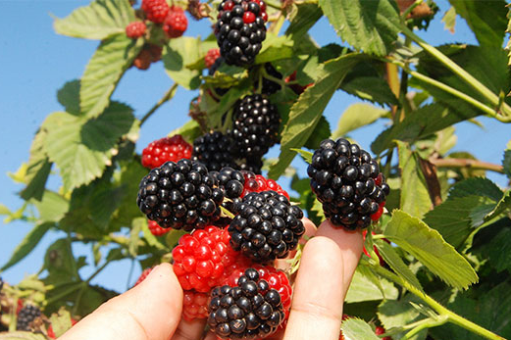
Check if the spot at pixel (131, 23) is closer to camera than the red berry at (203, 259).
no

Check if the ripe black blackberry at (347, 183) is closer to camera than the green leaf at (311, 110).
yes

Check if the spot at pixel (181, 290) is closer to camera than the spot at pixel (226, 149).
yes

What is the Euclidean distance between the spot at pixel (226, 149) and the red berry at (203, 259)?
Taking depth into account, the spot at pixel (226, 149) and the red berry at (203, 259) are 0.086 meters apart.

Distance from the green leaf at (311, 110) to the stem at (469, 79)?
The direct distance between the stem at (469, 79) and the green leaf at (311, 110) works out to 0.067 meters.

